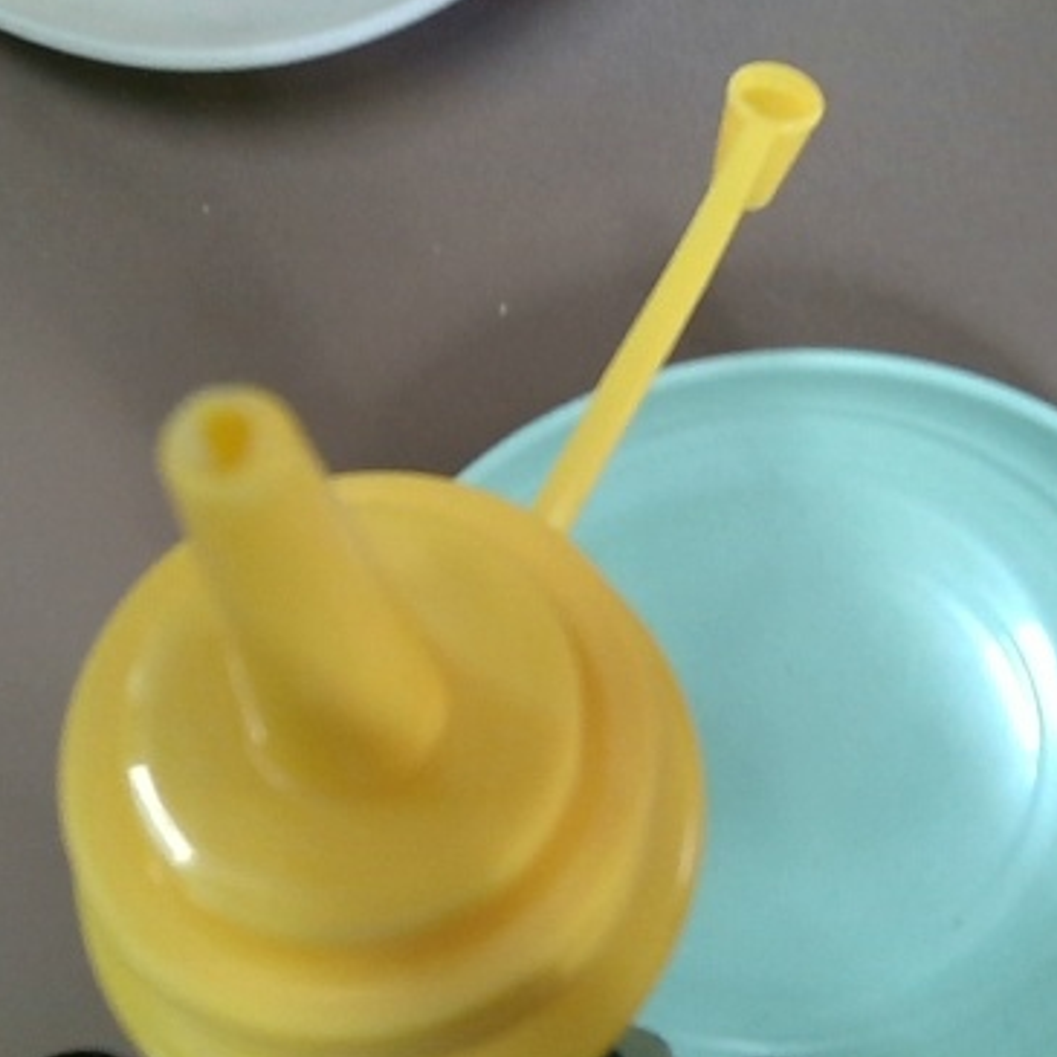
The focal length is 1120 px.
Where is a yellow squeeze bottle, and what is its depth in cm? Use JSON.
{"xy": [380, 760], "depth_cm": 7.7}
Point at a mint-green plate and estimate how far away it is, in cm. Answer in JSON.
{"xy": [974, 664], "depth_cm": 24.5}
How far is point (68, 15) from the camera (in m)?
0.203
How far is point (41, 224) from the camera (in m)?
0.236
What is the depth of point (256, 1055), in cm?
7.9
